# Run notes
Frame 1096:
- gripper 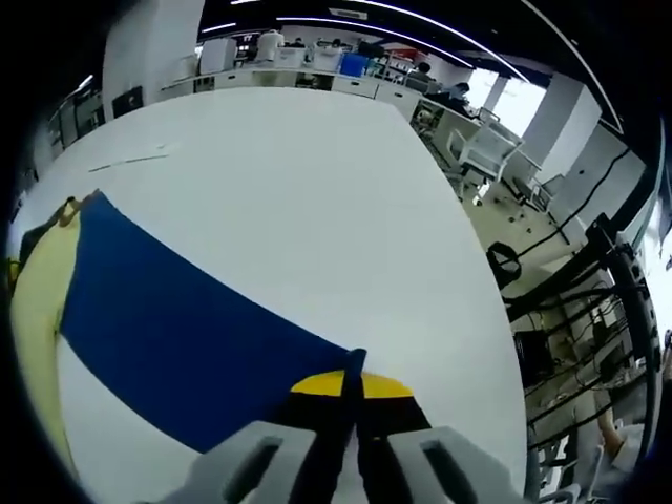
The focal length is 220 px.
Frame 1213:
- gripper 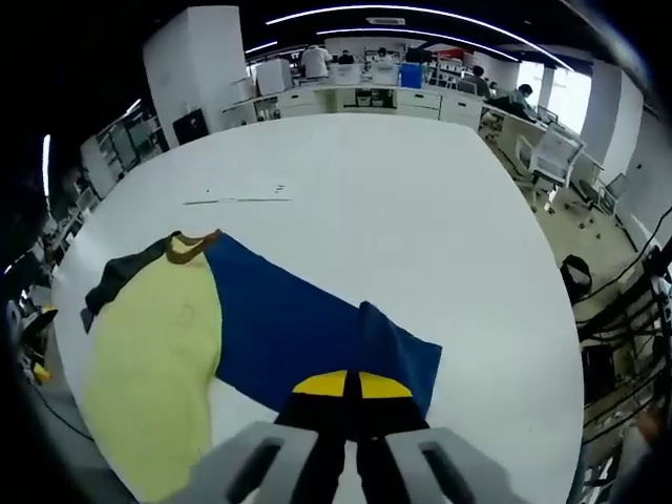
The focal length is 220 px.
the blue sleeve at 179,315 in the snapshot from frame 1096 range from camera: 10.9 cm.
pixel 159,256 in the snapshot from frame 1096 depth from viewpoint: 13.1 cm.
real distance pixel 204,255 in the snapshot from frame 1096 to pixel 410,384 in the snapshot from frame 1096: 17.7 cm.
